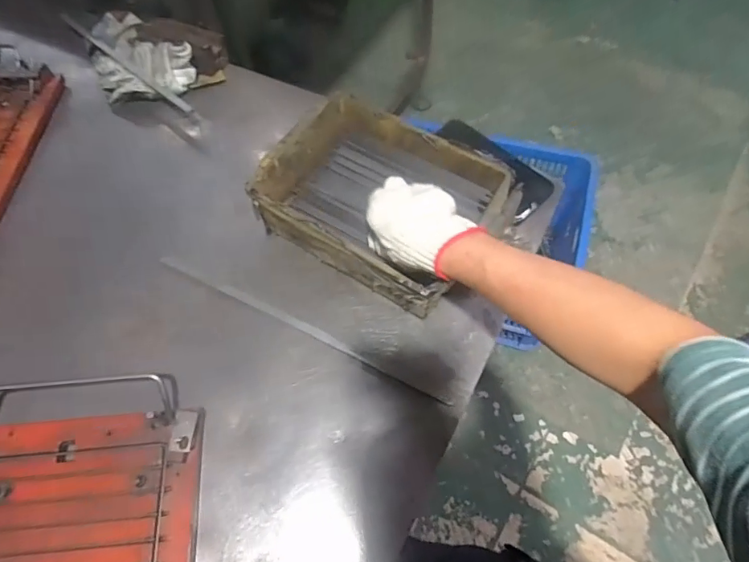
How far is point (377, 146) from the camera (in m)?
0.508
